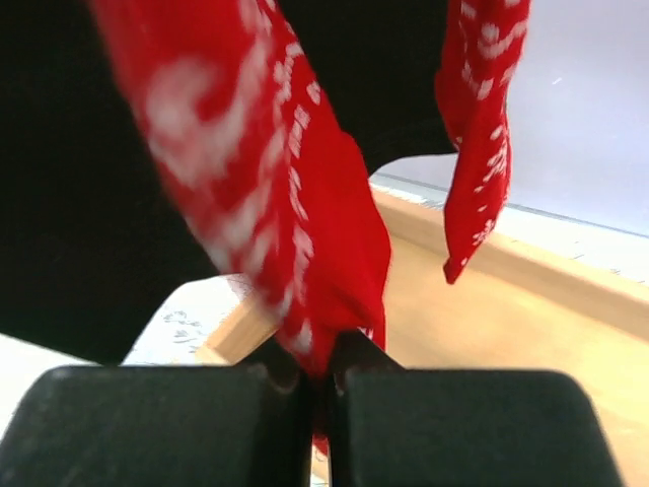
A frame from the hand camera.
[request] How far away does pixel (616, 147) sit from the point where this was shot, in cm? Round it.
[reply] ~33cm.
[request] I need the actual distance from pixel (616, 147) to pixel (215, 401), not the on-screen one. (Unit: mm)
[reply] ~401mm.
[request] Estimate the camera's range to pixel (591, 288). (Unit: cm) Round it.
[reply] ~32cm.
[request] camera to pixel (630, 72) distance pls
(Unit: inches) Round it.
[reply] ~11in.
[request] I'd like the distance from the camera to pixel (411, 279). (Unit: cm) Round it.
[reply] ~39cm.
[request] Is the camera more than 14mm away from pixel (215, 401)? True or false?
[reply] True.
